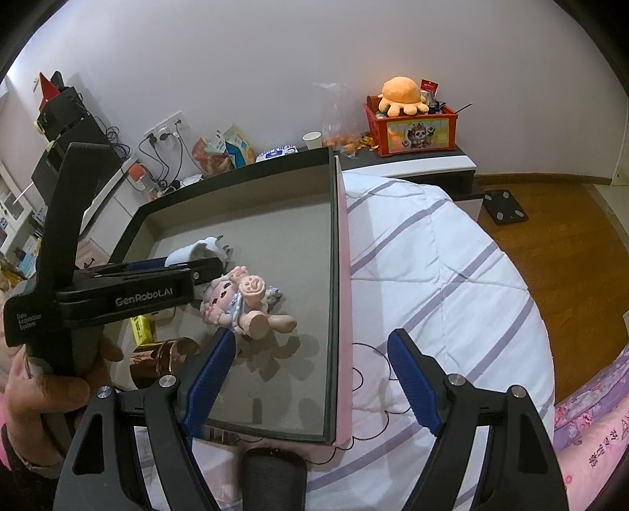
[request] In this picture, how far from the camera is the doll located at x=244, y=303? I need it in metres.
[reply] 0.147 metres
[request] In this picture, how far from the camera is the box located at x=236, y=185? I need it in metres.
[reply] 0.254 metres
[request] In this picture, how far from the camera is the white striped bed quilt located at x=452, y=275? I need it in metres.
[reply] 0.167 metres
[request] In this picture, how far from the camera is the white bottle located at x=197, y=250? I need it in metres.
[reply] 0.181 metres
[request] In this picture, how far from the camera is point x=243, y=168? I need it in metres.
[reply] 0.240 metres
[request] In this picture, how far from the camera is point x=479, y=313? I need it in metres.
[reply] 0.144 metres
